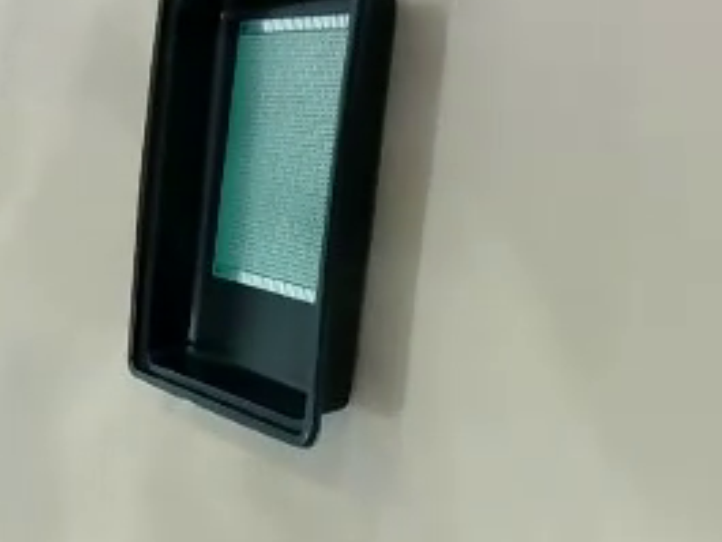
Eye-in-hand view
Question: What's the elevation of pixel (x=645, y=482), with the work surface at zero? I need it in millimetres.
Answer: 0

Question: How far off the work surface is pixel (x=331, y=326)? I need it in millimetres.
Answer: 23

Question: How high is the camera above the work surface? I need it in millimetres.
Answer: 265

